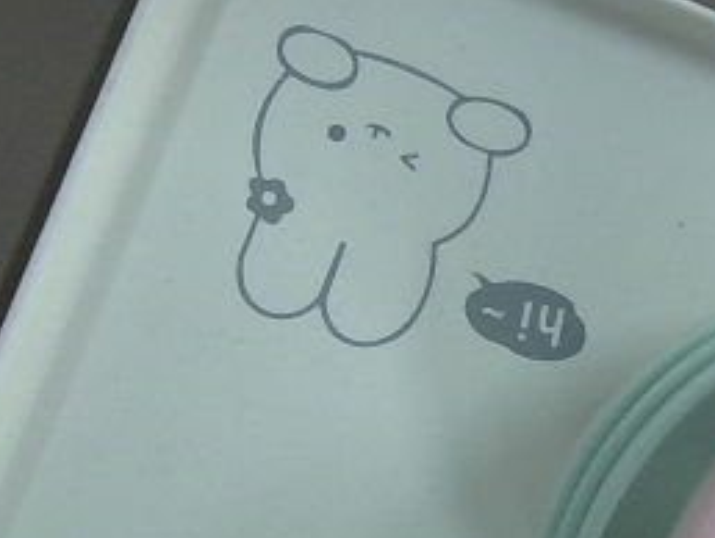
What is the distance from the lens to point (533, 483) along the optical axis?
0.958ft

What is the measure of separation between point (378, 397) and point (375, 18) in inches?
3.32

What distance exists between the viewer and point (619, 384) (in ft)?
0.954

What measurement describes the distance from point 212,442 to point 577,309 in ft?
0.279

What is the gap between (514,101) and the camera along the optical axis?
0.941 ft

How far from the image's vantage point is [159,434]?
29.1cm

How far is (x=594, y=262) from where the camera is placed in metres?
0.289

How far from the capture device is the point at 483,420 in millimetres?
291

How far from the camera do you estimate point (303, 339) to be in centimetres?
29.0

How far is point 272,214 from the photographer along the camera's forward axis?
289 millimetres

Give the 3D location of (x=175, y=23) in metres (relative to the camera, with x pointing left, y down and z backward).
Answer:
(0.039, -0.053, -0.283)

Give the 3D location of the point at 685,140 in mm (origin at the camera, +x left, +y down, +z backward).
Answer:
(-75, -29, -287)

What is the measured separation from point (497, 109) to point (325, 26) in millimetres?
43

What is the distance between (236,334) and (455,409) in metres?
0.051

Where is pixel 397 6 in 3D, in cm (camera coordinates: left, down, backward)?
(-0.9, -5.8, -28.6)

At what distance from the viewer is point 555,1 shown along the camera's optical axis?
0.285 metres

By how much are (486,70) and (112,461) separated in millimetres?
117

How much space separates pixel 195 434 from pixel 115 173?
59 millimetres
